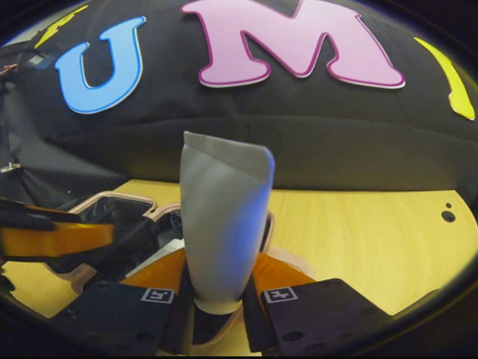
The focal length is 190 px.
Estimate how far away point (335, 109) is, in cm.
27.9
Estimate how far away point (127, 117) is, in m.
0.403
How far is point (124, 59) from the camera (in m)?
0.308
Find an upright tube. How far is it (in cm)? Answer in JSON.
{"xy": [224, 220], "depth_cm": 6.9}
